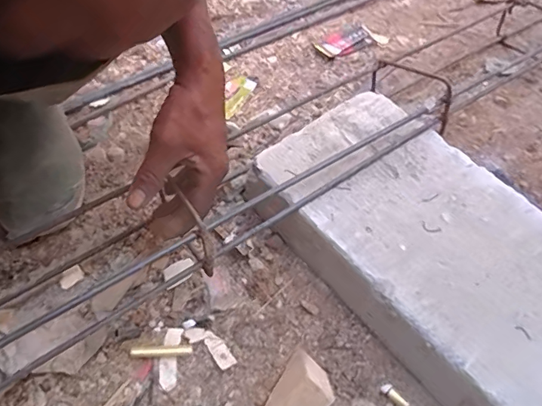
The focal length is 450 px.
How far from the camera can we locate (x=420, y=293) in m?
0.42

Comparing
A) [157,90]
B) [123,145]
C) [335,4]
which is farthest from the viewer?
[335,4]

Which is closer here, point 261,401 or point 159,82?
point 261,401

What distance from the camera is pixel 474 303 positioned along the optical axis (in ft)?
1.38

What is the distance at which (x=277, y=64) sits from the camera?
69.2 cm

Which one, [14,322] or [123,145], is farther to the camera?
[123,145]

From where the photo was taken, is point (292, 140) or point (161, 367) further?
point (292, 140)

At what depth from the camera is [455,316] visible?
0.41 meters

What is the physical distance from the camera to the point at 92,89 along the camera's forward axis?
61.4 cm

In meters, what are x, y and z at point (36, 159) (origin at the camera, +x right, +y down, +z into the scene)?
(-0.257, -0.048, 0.461)

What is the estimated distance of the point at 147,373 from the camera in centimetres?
41.6

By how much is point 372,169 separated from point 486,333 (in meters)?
0.18

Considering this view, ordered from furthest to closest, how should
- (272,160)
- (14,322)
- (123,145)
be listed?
1. (123,145)
2. (272,160)
3. (14,322)

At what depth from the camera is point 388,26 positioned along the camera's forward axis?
77.3cm

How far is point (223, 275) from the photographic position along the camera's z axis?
1.578 feet

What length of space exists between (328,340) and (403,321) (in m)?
0.08

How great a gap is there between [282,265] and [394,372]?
14.2 centimetres

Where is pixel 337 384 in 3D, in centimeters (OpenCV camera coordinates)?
(5.8, 16.7, 44.2)

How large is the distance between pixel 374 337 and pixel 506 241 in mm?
153

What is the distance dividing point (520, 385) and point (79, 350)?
0.36 metres

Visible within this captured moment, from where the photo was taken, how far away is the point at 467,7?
0.82 metres

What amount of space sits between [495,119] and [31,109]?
1.904 feet

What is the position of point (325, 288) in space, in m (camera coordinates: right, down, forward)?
(0.051, 0.086, 0.480)
